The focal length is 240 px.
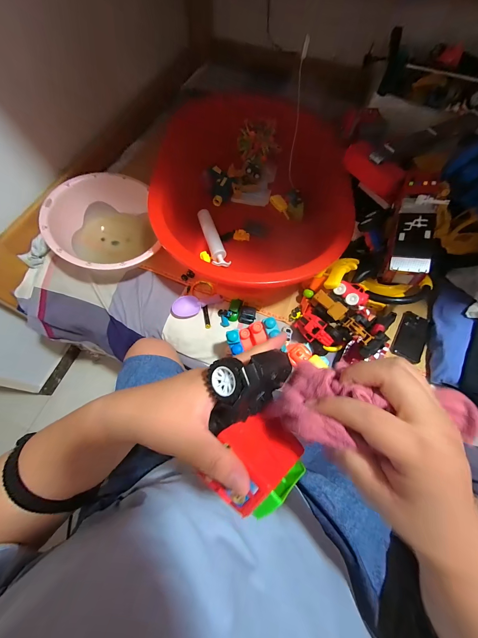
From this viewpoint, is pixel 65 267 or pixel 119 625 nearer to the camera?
pixel 119 625

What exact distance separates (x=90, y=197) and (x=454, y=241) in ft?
3.418

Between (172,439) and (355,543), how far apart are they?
449 millimetres

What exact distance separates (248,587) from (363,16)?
4.728ft

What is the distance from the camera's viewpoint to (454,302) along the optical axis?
2.179ft

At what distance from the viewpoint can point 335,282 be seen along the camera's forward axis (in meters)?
0.613

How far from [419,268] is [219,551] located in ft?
2.039

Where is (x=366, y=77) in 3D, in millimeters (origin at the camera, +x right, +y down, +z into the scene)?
(463, -879, 890)

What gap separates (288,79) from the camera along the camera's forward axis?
1048 mm

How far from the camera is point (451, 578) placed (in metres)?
0.170

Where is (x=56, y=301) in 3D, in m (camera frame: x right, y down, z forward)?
(-0.506, -0.047, 0.677)

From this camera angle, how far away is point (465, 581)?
170mm

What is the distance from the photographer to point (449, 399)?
0.249 metres

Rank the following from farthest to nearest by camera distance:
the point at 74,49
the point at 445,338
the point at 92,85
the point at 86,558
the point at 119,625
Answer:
the point at 92,85 > the point at 74,49 > the point at 445,338 > the point at 86,558 > the point at 119,625

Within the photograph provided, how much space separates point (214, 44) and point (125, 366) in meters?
1.236

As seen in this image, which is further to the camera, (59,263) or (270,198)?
(270,198)

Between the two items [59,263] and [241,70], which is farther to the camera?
[241,70]

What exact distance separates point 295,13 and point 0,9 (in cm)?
99.8

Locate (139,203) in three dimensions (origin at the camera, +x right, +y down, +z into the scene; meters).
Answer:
(-0.315, -0.366, 0.773)

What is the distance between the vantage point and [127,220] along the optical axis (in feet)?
2.504

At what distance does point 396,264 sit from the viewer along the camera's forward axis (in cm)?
56.6

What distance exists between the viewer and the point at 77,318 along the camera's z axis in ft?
2.282

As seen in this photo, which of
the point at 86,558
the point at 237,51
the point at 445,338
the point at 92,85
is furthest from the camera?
the point at 237,51
